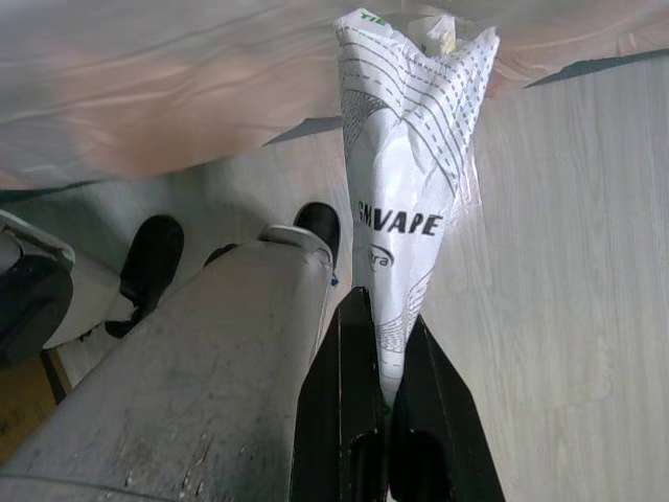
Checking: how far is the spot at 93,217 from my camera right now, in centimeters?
62.2cm
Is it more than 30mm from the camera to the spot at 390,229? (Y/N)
Y
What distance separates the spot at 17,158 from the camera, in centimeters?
32.8cm
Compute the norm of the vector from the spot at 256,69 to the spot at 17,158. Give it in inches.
8.2in
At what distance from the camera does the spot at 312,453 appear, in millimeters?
63mm
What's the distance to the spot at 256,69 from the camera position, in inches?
10.6in
